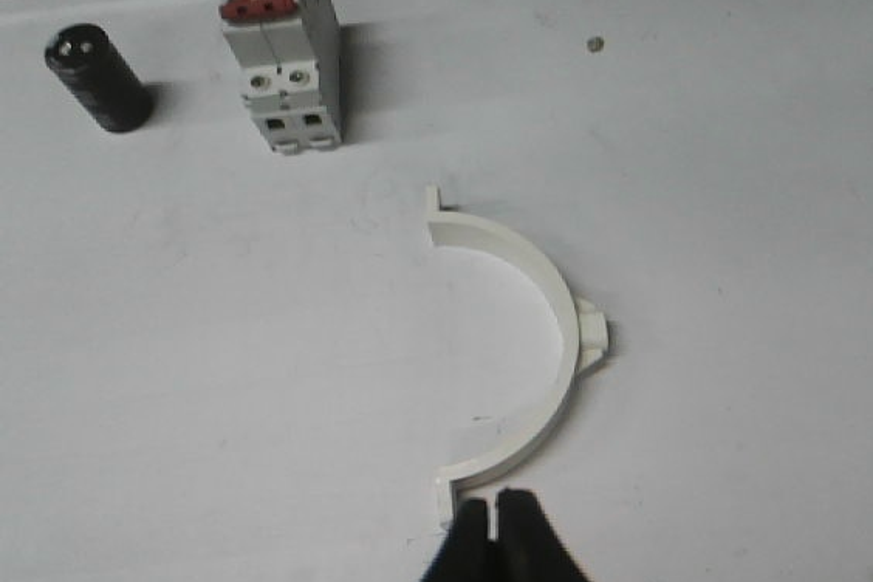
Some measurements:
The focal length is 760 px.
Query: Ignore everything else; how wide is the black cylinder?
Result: 3 centimetres
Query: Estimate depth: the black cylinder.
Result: 35 centimetres
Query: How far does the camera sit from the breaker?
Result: 33 centimetres
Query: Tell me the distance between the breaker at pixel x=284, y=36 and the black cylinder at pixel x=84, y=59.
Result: 10 centimetres
